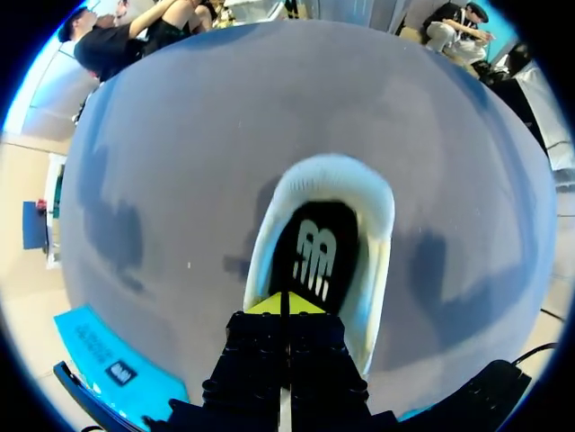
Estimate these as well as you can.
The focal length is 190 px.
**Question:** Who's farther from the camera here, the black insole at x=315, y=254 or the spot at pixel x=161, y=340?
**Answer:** the spot at pixel x=161, y=340

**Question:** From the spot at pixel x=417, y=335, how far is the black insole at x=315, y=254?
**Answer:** 18.0 centimetres

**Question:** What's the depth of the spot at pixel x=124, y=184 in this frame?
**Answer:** 21.1 centimetres

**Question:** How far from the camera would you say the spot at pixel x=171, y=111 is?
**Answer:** 19.9 centimetres

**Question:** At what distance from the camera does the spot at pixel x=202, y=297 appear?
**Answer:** 19.0 centimetres

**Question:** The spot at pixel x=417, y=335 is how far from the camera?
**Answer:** 15.6 centimetres

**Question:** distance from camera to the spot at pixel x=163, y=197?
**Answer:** 19.7 centimetres

